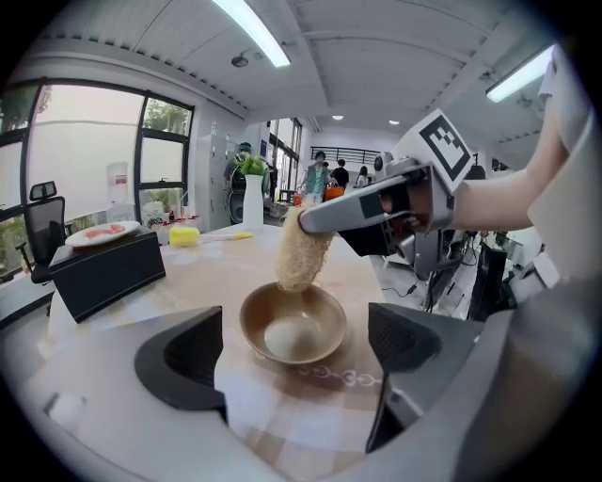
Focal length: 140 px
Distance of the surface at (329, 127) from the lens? approx. 4.8 meters
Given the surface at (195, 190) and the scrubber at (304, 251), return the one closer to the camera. the scrubber at (304, 251)
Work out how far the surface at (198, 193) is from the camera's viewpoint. approx. 2.1 meters
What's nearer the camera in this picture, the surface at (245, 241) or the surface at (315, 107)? the surface at (245, 241)
